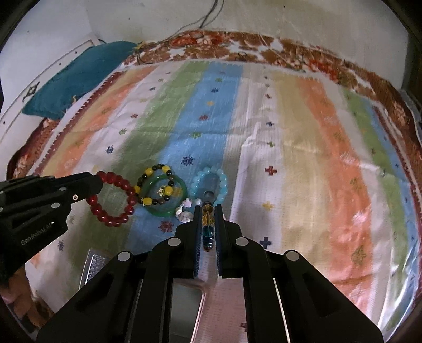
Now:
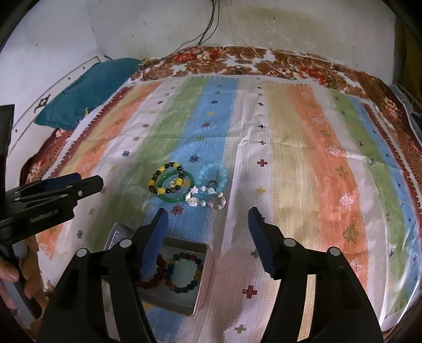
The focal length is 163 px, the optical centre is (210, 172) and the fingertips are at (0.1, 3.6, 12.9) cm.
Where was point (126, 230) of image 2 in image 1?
[105, 252]
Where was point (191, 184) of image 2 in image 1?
[183, 193]
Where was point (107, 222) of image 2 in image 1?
[87, 237]
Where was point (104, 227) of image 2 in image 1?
[84, 242]
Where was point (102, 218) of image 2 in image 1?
[82, 230]
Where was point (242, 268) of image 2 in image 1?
[241, 301]
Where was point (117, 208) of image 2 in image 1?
[97, 221]
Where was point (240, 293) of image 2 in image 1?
[238, 327]
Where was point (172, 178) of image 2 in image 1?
[161, 184]
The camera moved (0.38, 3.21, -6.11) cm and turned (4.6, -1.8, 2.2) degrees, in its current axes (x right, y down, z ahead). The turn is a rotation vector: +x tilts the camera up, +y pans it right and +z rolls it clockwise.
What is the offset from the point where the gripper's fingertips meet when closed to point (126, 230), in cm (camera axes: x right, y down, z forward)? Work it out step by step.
In image 1: (105, 252)
Lens distortion: too large to triangulate
Depth ≈ 20.7 cm
Right of the camera ≈ -12.5 cm
Down from the camera ≈ 8.6 cm
Offset = (right, down, depth) - fingertips = (-12.5, 8.6, 20.7) - (0.1, 3.6, 12.9) = (-12.6, 5.0, 7.8) cm
Would closing now pinch that exact spot? no
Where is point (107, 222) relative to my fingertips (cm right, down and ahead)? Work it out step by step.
In image 1: (87, 237)
Lens distortion: too large to triangulate
Depth ≈ 25.9 cm
Right of the camera ≈ -20.1 cm
Down from the camera ≈ 9.8 cm
Offset = (right, down, depth) - fingertips = (-20.1, 9.8, 25.9) - (0.1, 3.6, 12.9) = (-20.2, 6.2, 13.0) cm
Would closing now pinch that exact spot? no
